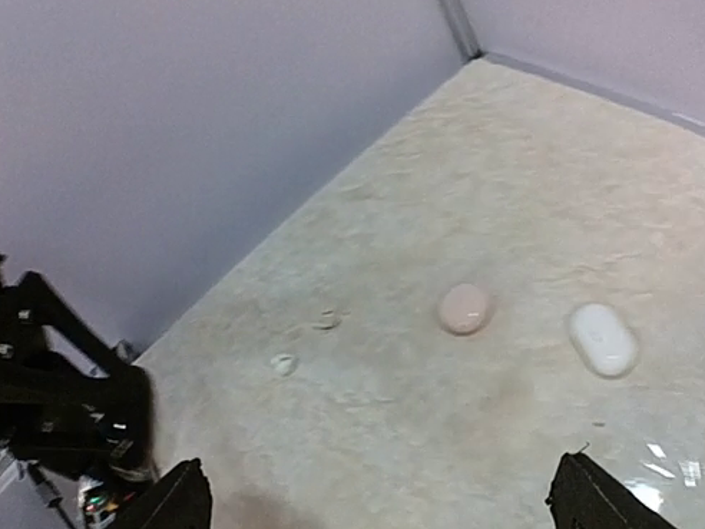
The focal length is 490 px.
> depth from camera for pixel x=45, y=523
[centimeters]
55.1
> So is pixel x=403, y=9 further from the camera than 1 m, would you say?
no
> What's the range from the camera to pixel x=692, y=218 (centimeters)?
38.4
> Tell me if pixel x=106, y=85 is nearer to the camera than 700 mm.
yes
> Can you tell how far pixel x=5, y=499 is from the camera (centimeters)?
62.9
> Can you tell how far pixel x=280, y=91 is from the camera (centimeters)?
63.2
